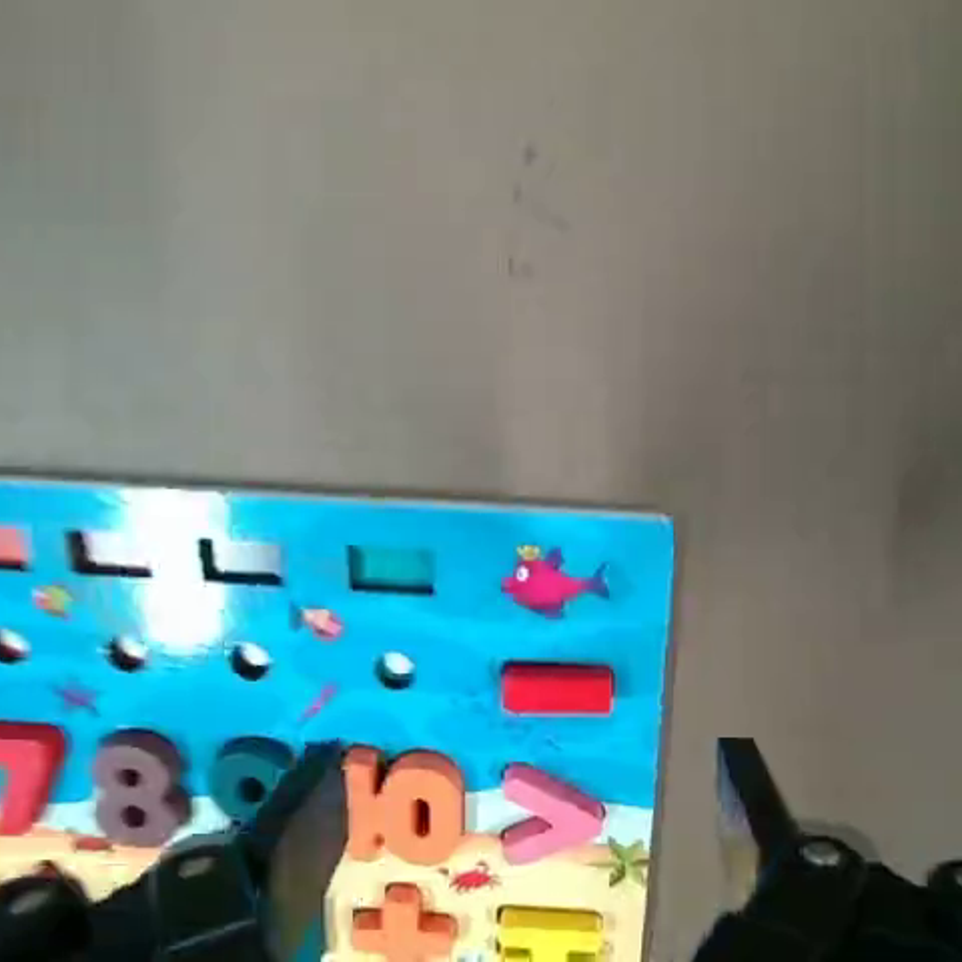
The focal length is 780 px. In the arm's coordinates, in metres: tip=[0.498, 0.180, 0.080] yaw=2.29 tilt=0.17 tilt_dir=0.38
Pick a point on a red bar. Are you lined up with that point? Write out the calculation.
Red bar: at (560, 692)
Spot straight below the gripper: (564, 606)
Offset right in the picture ≈ -0.002 m
Offset up in the picture ≈ -0.025 m
Picture right, in the arm's axes = (cos(yaw), sin(yaw)) = (cos(2.29), sin(2.29)) = (-0.659, 0.752)
Picture up, in the arm's axes = (-sin(yaw), cos(yaw)) = (-0.752, -0.659)
Move = offset right * picture right + offset up * picture up = -0.002 * (-0.659, 0.752) + (-0.025) * (-0.752, -0.659) = (0.020, 0.015) m
Target = tip + move = (0.498, 0.180) + (0.020, 0.015) = (0.518, 0.195) m
Distance to move = sqrt(0.020^2 + 0.015^2) = 0.025 m
Lined up (within 0.02 m)? 0.025 >= 0.02, so no
